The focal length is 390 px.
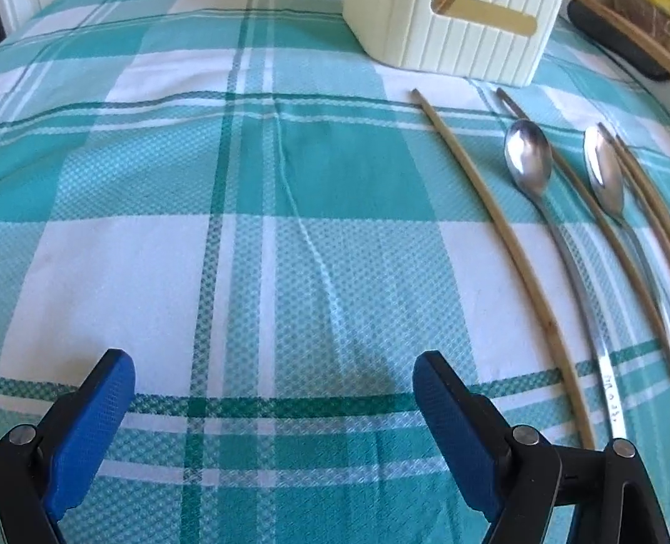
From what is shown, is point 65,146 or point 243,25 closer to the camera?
point 65,146

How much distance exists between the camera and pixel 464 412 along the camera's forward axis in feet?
0.279

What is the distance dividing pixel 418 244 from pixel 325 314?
0.053 meters

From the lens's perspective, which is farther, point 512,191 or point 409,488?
point 512,191

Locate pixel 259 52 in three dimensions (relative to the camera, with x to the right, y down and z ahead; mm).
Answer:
(-48, -154, 237)

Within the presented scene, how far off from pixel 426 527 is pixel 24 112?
0.995 feet

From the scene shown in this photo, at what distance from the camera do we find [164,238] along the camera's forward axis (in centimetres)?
14.0

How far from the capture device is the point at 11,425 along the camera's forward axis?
3.45 inches

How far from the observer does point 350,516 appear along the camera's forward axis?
0.098 meters

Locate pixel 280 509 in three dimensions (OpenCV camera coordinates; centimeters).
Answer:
(-1.3, 6.9, 9.6)

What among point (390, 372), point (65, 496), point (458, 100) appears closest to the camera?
point (65, 496)

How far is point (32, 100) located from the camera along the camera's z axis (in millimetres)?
182

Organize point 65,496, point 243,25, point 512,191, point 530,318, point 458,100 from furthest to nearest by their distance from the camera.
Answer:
point 243,25
point 458,100
point 512,191
point 530,318
point 65,496

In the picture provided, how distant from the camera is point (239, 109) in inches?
7.63

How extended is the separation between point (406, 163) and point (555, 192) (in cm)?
9.8

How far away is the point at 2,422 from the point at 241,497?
8.6cm

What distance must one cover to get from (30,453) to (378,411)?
0.099 m

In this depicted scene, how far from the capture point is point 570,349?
5.59 inches

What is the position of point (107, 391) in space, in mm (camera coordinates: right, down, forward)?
(-59, 33, 86)

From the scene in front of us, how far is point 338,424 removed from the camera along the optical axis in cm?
11.4

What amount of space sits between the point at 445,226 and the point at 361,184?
43 millimetres

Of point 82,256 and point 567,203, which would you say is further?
point 567,203

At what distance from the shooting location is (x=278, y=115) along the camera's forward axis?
7.67 inches
